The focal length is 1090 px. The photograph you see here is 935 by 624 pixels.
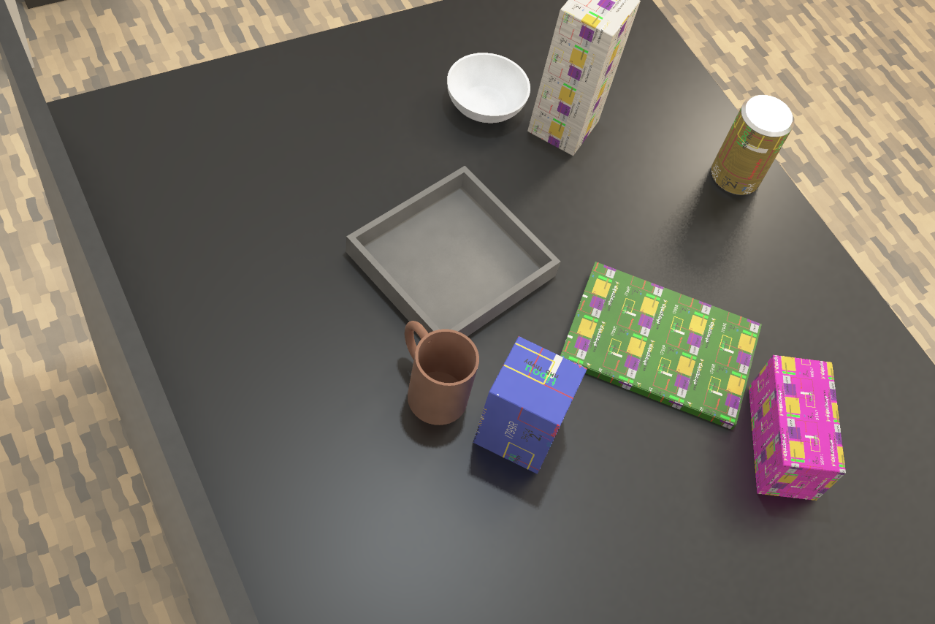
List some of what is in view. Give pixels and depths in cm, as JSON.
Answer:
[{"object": "bowl", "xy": [488, 87], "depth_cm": 143.7}, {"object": "book", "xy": [662, 345], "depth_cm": 125.3}]

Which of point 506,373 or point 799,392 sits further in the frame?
point 799,392

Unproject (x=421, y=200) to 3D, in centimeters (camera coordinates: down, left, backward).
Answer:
(-13.2, 5.4, -130.0)

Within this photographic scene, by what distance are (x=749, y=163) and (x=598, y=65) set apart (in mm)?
234

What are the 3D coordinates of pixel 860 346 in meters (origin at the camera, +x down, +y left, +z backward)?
(0.041, -0.468, -1.304)

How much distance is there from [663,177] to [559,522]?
0.495 meters

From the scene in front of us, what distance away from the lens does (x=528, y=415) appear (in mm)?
1073

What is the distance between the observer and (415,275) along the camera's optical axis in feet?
4.165

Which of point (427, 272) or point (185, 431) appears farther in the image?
point (427, 272)

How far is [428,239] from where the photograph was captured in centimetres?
129.9

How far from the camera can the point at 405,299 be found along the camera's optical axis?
1218 millimetres

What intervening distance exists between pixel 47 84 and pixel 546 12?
1173mm

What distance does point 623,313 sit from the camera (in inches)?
49.95

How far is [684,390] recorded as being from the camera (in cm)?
122.6

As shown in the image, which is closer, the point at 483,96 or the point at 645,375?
the point at 645,375

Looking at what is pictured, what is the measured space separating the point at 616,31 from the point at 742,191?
29.3cm

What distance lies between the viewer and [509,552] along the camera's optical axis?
3.653 feet

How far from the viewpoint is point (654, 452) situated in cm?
119.4
